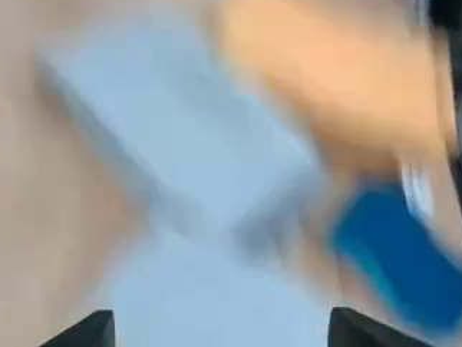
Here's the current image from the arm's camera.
how far is the small blue sponge seen at column 380, row 237 in front of gripper along the direction its pointing
Report lengths in cm.

21.2

Sideways move to line up with the small blue sponge seen at column 380, row 237, please. Report lengths in cm.

13.3 right

